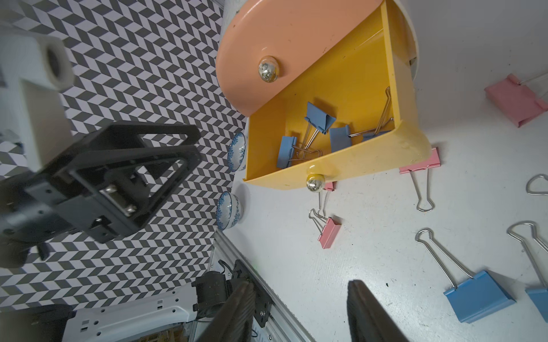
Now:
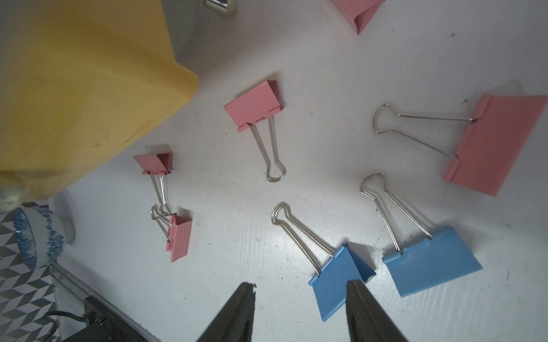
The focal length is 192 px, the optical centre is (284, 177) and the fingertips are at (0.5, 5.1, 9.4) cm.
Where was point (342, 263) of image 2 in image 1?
[482, 284]
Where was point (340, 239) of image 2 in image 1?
[480, 266]
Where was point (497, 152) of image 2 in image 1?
out of view
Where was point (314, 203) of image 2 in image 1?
[458, 234]
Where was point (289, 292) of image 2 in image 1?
[420, 298]
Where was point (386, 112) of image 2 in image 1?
[539, 181]
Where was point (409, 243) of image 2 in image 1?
out of view
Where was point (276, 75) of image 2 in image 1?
[440, 144]
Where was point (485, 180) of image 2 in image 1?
out of view
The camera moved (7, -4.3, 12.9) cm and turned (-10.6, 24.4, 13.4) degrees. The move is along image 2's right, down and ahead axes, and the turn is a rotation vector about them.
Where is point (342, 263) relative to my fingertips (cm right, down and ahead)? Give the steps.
Match in image 1: (482, 284)
Lens distortion: small
Without the rotation = (482, 284) rotated by (10.6, -24.4, -13.4) degrees = (364, 195)
Disparity in y = 195 - 263 = -68 px
Pixels from centre = 195 - 177 = 18 px
Depth = (focal length * move down - pixels from centre * move ahead) / disparity = (192 * (-4.3) - 18 * 12.9) / (-68) = (-825.6 - 232.2) / (-68) = -1057.8 / (-68) = 15.6 cm
Right of the camera: about 4.7 cm
Down from the camera: about 6.5 cm
From the fingertips = (right, down, depth) - fingertips = (4.7, 6.5, 15.6) - (0.5, 5.1, 9.4) = (4.2, 1.4, 6.2) cm
Between the fingers? no
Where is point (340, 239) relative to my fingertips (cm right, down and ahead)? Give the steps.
Match in image 1: (480, 266)
Lens distortion: small
Without the rotation = (480, 266) rotated by (10.6, -24.4, -13.4) degrees = (361, 184)
Disparity in y = 184 - 239 = -55 px
Pixels from centre = 184 - 177 = 7 px
Depth = (focal length * move down - pixels from centre * move ahead) / disparity = (192 * (-4.3) - 7 * 12.9) / (-55) = (-825.6 - 90.3) / (-55) = -915.9 / (-55) = 16.7 cm
Right of the camera: about 4.9 cm
Down from the camera: about 5.0 cm
From the fingertips = (right, down, depth) - fingertips = (4.9, 5.0, 16.7) - (0.5, 5.1, 9.4) = (4.4, -0.1, 7.3) cm
Between the fingers? no
